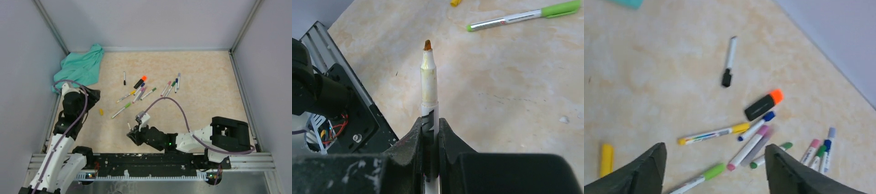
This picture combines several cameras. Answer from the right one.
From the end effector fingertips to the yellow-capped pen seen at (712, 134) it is 9.1 inches.
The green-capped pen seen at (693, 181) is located 8.3 inches from the end effector's fingertips.
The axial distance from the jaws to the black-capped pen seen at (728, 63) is 10.8 inches.
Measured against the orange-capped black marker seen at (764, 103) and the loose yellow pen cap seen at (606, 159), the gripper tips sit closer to the loose yellow pen cap.
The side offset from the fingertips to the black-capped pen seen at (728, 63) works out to 0.8 inches right.
